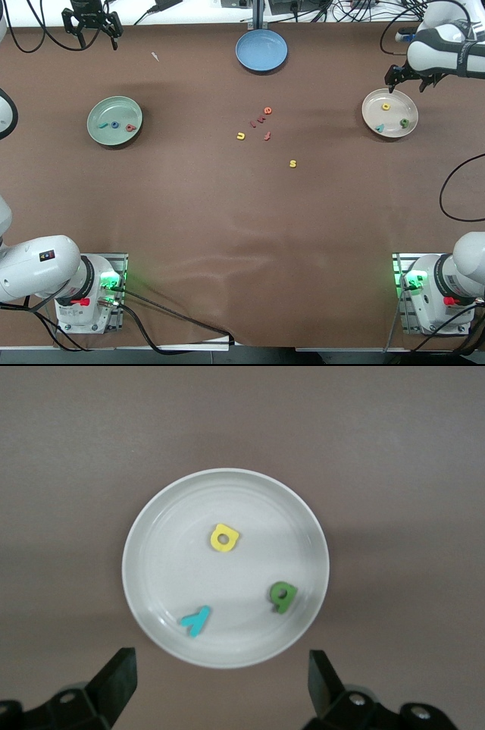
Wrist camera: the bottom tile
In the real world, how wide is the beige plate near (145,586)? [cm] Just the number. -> 19.8
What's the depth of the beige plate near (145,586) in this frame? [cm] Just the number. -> 29.1
